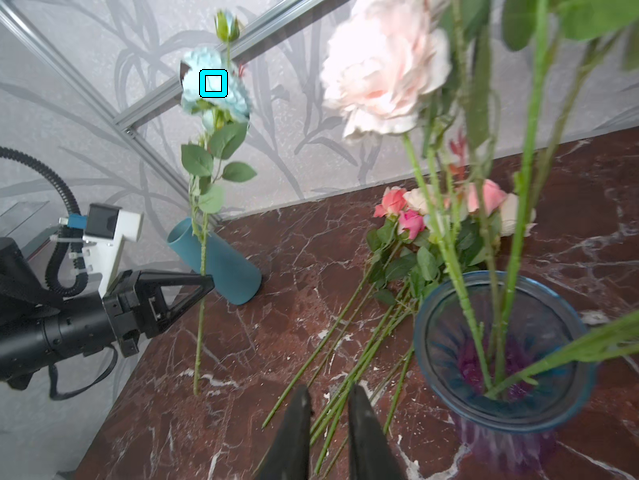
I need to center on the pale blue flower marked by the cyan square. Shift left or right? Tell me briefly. From what I can see, left.
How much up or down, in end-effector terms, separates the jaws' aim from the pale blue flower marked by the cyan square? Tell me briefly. A correction of 0.100 m up.
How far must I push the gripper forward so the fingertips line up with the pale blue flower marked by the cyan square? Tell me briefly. 0.265 m ahead.
